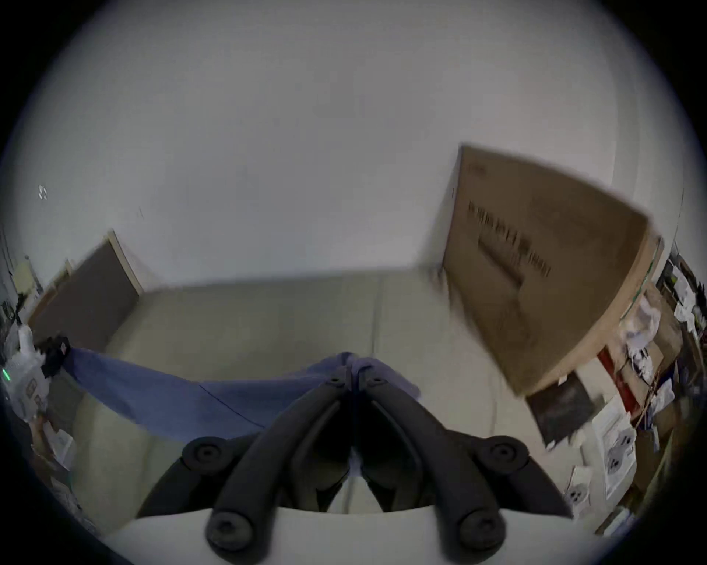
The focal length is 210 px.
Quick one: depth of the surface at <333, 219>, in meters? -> 0.677 m
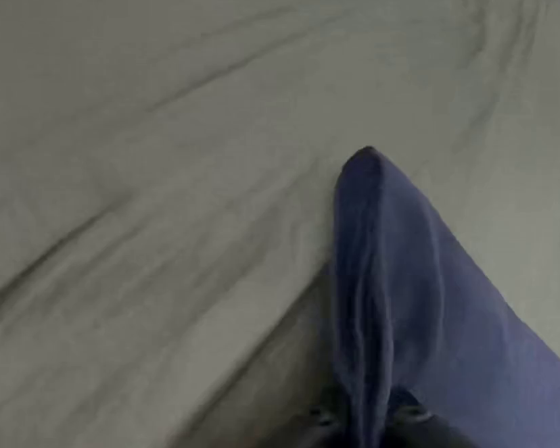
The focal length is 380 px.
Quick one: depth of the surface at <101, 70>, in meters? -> 0.105 m
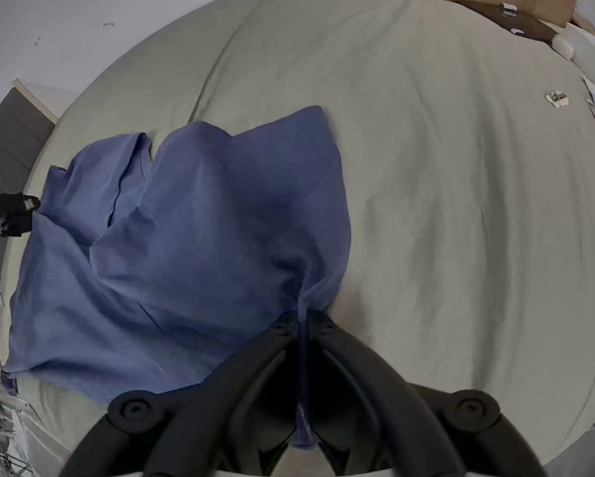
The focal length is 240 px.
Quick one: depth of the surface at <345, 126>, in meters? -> 0.154 m
